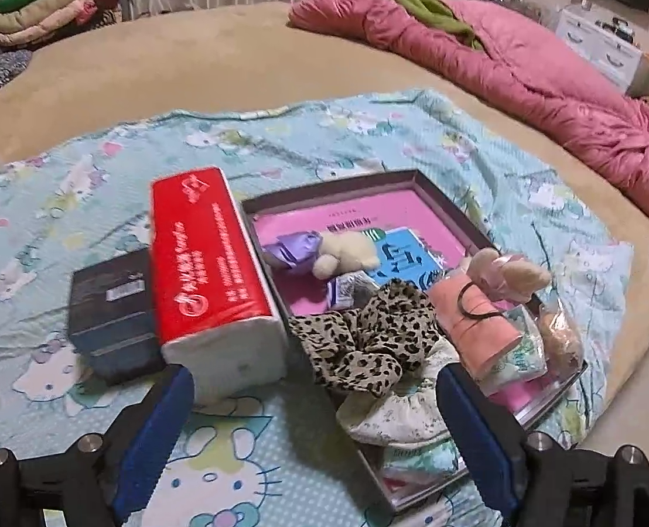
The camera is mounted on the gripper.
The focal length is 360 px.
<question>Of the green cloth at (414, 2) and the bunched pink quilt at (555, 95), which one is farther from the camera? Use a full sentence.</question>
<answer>Of the two, the bunched pink quilt at (555, 95) and the green cloth at (414, 2), the farther is the green cloth.</answer>
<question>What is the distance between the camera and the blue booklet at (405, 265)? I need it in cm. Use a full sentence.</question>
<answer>Measured from the camera, the blue booklet at (405, 265) is 34.8 cm away.</answer>
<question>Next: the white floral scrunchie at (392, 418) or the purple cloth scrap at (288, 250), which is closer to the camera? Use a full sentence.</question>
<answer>Weighing the white floral scrunchie at (392, 418) against the purple cloth scrap at (288, 250) for camera distance, the nearer is the white floral scrunchie.</answer>
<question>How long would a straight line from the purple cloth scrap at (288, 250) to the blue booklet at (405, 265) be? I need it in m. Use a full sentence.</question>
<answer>The direct distance between the purple cloth scrap at (288, 250) and the blue booklet at (405, 265) works out to 0.125 m.</answer>
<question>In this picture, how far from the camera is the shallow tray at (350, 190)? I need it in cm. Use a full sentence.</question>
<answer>The camera sees the shallow tray at (350, 190) at a depth of 39.9 cm.</answer>
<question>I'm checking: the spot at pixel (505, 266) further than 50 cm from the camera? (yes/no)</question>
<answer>no</answer>
